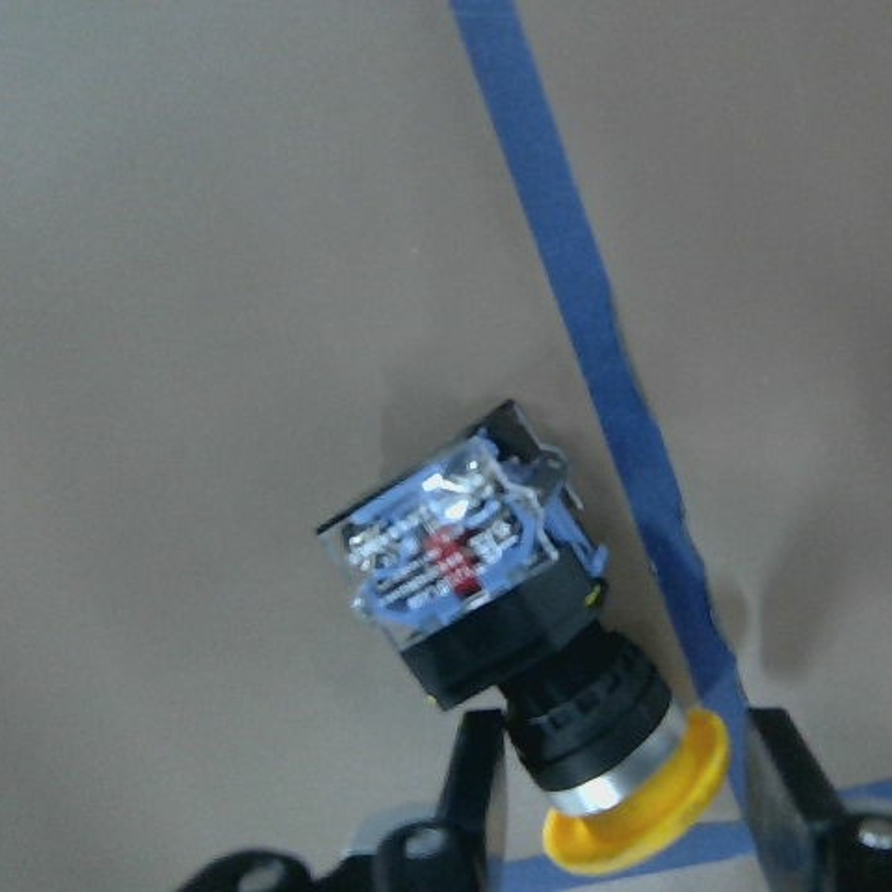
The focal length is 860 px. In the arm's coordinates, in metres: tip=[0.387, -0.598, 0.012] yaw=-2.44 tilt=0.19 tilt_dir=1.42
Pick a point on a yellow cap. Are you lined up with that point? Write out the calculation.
Yellow cap: pixel (612, 840)
Where the gripper would land: (623, 760)
Error right in the image ≈ -0.001 m
Error up in the image ≈ -0.002 m
Image right, in the arm's axes = (cos(yaw), sin(yaw)) = (cos(-2.44), sin(-2.44)) = (-0.764, -0.645)
Image up, in the arm's axes = (-sin(yaw), cos(yaw)) = (0.645, -0.764)
Move = error right × image right + error up × image up = -0.001 × (-0.764, -0.645) + (-0.002) × (0.645, -0.764) = (-0.001, 0.002) m
Target = tip + move = (0.387, -0.598) + (-0.001, 0.002) = (0.386, -0.596) m
Length of the move = √((-0.001)² + 0.002²) = 0.002 m
Lined up (within 0.02 m)? 0.002 < 0.02, so yes
